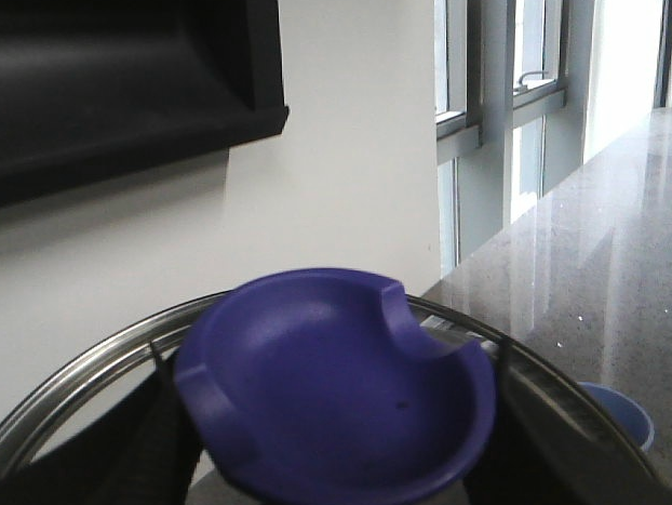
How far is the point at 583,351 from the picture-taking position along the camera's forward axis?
665 mm

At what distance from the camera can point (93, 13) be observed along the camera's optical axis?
0.341m

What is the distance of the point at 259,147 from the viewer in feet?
1.679

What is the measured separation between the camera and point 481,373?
0.105 metres

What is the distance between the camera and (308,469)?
0.100m

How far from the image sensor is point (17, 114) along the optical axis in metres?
0.294

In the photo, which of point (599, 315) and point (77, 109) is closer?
point (77, 109)

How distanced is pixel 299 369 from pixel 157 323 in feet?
0.324

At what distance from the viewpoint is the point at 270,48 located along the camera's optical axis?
1.323ft

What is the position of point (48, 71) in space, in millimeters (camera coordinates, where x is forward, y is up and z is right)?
(315, 107, -171)

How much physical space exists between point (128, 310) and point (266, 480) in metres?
0.363

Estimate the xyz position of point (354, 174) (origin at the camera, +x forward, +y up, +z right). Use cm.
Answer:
(64.5, 9.5, 2.3)

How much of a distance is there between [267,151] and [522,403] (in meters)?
0.454

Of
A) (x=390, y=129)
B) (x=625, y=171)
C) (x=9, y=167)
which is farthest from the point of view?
(x=625, y=171)

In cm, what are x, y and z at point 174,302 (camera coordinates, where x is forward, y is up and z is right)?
(45.8, -4.2, -13.8)

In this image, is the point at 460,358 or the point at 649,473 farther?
the point at 460,358

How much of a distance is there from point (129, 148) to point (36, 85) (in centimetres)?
5.9

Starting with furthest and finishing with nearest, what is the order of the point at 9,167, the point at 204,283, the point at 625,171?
1. the point at 625,171
2. the point at 204,283
3. the point at 9,167

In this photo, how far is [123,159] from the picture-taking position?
33.0 centimetres

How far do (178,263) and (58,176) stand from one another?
164 mm

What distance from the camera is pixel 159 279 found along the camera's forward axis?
1.447ft

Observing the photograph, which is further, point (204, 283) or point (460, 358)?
point (204, 283)

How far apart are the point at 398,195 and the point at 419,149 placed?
8.1 cm
